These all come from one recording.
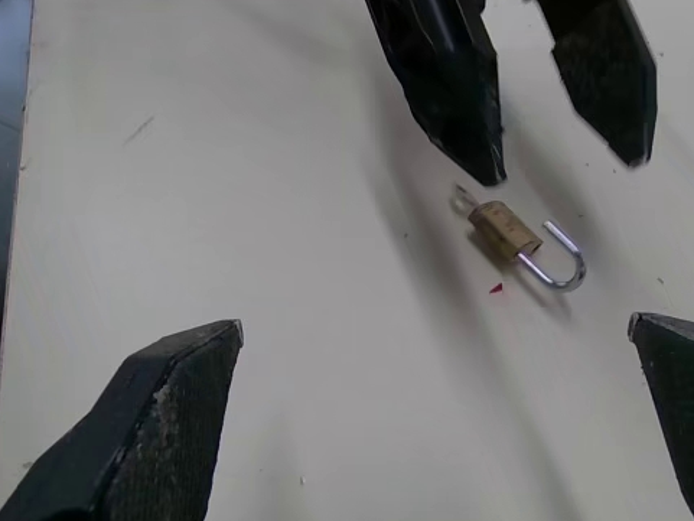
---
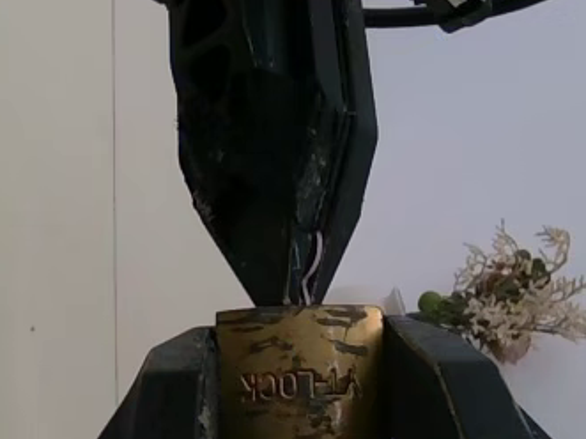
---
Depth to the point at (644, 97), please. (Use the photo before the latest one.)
172 mm
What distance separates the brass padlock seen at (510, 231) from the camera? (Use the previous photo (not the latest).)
214 mm
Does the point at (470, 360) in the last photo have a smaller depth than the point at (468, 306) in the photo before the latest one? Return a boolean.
True
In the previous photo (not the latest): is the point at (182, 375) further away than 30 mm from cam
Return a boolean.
True
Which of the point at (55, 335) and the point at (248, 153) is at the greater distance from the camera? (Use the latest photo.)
The point at (55, 335)
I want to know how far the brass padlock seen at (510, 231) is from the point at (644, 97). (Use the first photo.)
65 mm
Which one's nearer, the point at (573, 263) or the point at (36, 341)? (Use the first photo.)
The point at (36, 341)
